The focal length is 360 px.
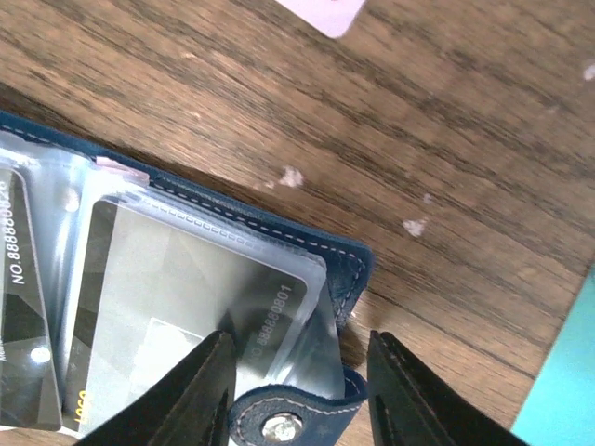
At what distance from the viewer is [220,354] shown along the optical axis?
8.5 cm

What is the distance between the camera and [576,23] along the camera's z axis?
0.233ft

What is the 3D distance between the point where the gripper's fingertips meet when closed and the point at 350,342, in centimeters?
1.8

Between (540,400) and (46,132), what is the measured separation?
0.155 meters

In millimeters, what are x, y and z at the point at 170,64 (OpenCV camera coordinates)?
(-28, -35, 80)

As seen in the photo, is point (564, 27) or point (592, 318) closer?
point (564, 27)

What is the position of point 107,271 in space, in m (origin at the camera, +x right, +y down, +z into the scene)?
(-0.046, 0.012, 0.088)

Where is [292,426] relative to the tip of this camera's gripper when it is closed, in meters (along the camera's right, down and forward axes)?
(-0.002, 0.015, -0.007)

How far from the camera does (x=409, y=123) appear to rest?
0.266 feet

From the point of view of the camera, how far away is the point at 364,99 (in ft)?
0.262

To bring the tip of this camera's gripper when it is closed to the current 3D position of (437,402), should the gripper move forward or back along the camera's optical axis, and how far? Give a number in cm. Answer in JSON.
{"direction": "back", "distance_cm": 3.6}

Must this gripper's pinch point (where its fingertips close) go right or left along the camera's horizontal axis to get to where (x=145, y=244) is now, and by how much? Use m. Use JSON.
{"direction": "left", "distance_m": 0.037}

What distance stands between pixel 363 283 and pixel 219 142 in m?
0.052

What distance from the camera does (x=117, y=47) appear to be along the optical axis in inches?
3.13

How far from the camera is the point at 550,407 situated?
0.109 meters

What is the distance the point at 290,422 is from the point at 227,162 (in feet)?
0.213

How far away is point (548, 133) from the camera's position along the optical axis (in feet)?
0.260

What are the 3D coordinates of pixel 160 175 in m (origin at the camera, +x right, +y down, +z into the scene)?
(-0.032, -0.011, 0.087)

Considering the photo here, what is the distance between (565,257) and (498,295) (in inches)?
0.72

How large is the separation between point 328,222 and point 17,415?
0.356 ft

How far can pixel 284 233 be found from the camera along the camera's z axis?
89 mm

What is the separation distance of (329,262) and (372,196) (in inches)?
0.77

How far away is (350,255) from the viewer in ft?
0.304

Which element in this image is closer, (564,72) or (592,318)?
(564,72)
